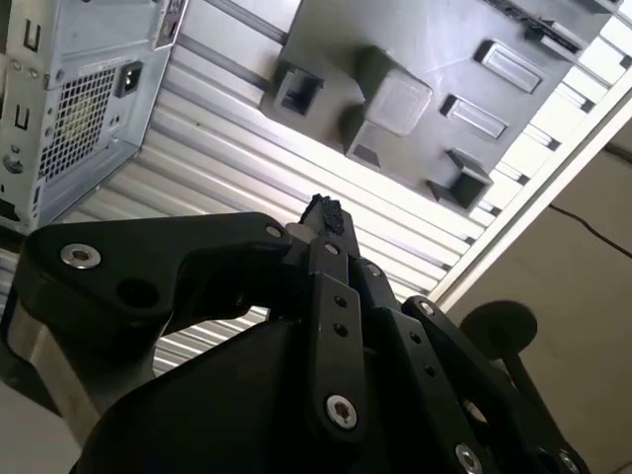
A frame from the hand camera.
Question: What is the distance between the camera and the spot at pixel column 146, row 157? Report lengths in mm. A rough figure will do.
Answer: 364 mm

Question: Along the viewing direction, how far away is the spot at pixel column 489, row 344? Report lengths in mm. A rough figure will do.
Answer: 1583 mm

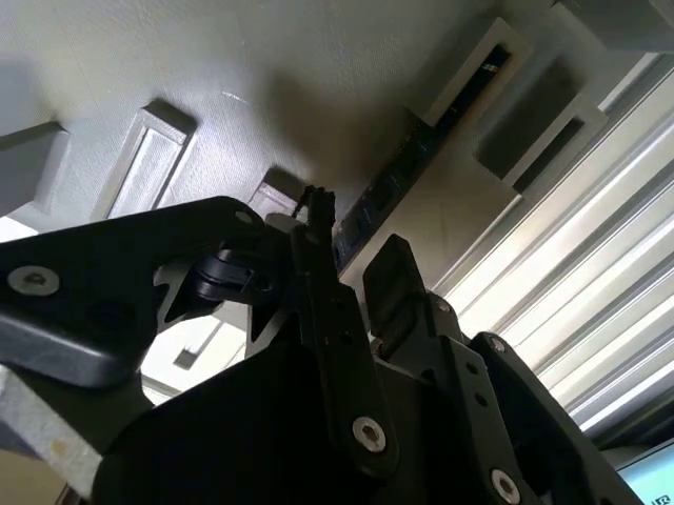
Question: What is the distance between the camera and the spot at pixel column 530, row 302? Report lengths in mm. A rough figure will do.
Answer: 202 mm

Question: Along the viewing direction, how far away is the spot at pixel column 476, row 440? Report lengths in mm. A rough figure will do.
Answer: 70 mm

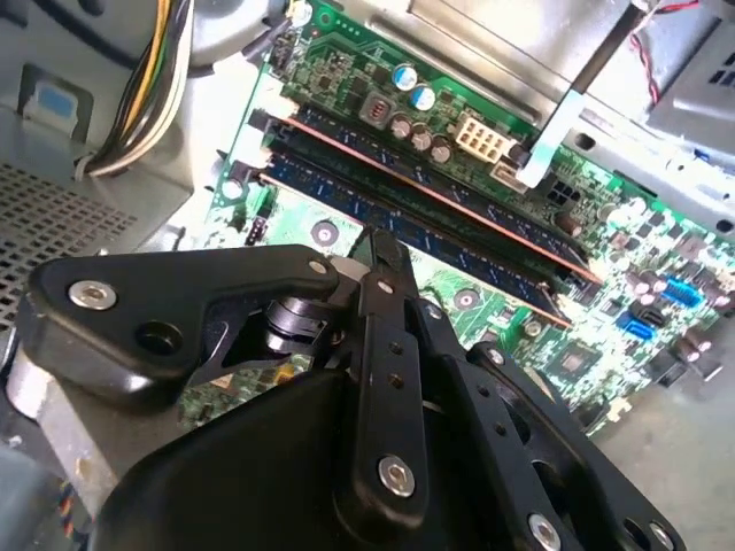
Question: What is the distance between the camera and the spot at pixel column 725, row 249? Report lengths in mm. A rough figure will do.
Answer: 206 mm

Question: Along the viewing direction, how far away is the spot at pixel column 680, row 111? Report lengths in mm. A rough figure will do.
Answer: 174 mm

